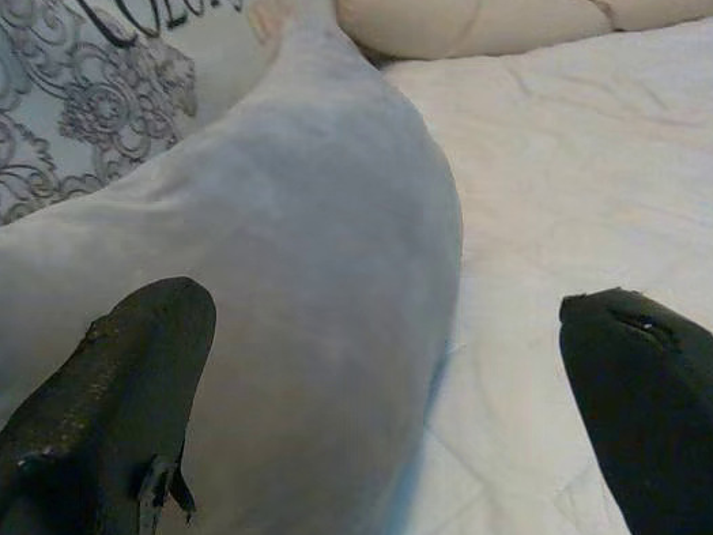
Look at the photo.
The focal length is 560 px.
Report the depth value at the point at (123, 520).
Approx. 6.7 cm

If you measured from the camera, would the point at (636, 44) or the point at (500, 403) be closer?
The point at (500, 403)

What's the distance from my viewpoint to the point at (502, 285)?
Approx. 49.9 cm

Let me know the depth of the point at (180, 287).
Approx. 9.6 cm

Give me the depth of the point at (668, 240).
Approx. 52.3 cm

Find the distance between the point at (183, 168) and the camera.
Approx. 25.7 cm

